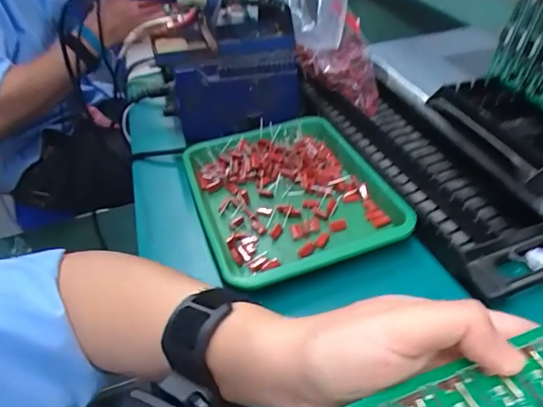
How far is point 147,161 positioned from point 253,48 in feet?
0.581

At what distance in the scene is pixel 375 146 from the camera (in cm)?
48.4

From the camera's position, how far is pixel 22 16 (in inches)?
29.90

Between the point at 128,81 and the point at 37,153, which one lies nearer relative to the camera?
the point at 128,81

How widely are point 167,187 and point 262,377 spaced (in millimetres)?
374

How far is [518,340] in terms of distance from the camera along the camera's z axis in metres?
0.177

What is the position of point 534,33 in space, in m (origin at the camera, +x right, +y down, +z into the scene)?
(0.229, -0.148, 0.382)

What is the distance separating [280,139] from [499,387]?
36.6cm

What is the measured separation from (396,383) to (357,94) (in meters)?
0.417

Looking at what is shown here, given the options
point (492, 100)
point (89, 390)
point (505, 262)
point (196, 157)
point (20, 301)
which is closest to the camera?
point (20, 301)

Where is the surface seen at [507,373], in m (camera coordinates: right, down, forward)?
(0.087, 0.063, 0.162)

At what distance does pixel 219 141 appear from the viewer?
1.617ft

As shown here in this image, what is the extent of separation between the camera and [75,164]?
916mm

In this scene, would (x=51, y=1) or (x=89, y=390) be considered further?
(x=51, y=1)

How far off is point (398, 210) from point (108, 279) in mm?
241

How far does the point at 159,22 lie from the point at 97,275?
45.5 centimetres

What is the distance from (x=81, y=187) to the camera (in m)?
0.932

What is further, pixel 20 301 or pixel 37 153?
pixel 37 153

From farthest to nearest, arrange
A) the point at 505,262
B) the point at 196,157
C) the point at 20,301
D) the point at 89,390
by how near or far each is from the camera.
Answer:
the point at 196,157
the point at 505,262
the point at 89,390
the point at 20,301

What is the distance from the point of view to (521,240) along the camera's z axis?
13.31 inches

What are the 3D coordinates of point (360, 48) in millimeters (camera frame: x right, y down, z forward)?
(105, -182, 524)

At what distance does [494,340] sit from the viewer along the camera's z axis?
0.529 ft

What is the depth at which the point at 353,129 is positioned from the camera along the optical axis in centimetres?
53.6
